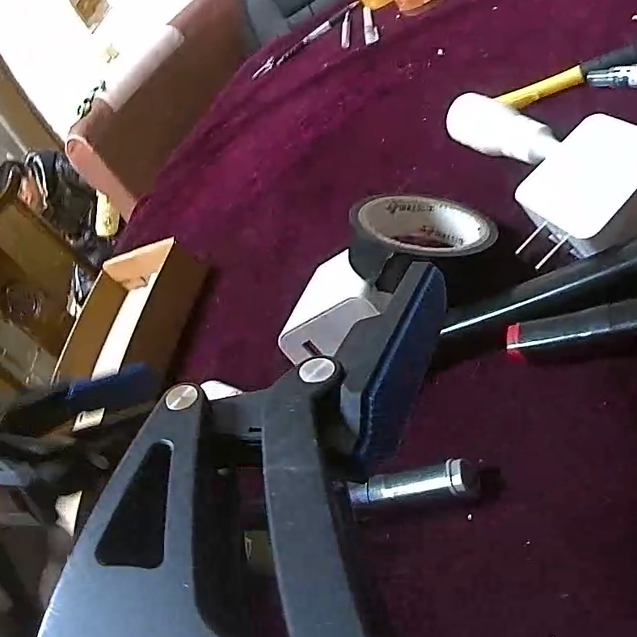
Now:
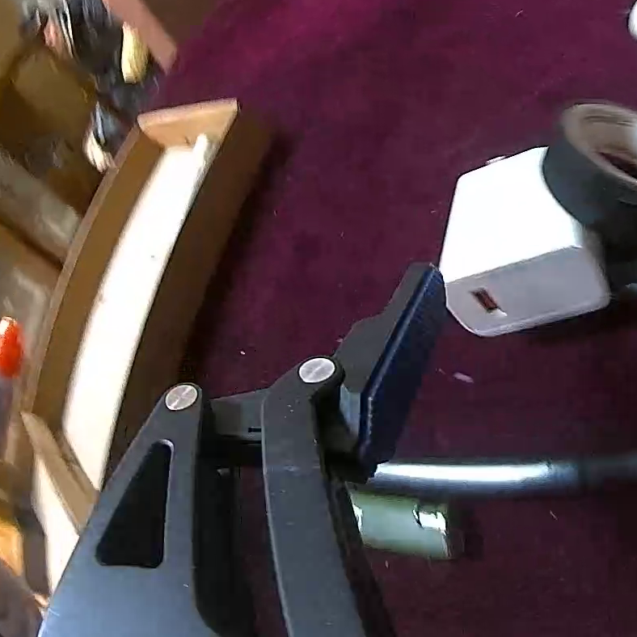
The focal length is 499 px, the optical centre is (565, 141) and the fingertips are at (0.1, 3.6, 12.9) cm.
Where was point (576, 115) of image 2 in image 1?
[373, 205]
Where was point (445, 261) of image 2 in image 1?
[288, 326]
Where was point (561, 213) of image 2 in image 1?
[357, 278]
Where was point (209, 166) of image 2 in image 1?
[151, 291]
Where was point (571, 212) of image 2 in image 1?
[363, 276]
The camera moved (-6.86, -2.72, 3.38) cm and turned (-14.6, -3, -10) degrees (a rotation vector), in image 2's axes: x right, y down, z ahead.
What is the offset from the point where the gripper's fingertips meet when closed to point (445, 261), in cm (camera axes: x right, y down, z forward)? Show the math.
Same point in image 1: (288, 326)
Lens distortion: too large to triangulate
Estimated depth ≈ 14.4 cm
Right of the camera ≈ -3.6 cm
Down from the camera ≈ 3.6 cm
Offset = (right, down, depth) - fingertips = (-3.6, 3.6, 14.4) - (0.1, 3.6, 12.9) = (-3.7, 0.0, 1.5) cm
Between the fingers? maybe
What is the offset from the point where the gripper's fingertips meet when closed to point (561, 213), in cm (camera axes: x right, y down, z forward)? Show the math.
Same point in image 1: (357, 278)
Lens distortion: too large to triangulate
Estimated depth ≈ 14.1 cm
Right of the camera = (x - centre x) * depth / focal length = (561 - 565) * 14.1 / 499 = -0.1 cm
Down from the camera = (y - centre y) * depth / focal length = (213 - 141) * 14.1 / 499 = 2.0 cm
Offset = (right, down, depth) - fingertips = (-0.1, 2.0, 14.1) - (0.1, 3.6, 12.9) = (-0.2, -1.6, 1.2) cm
Between the fingers? no
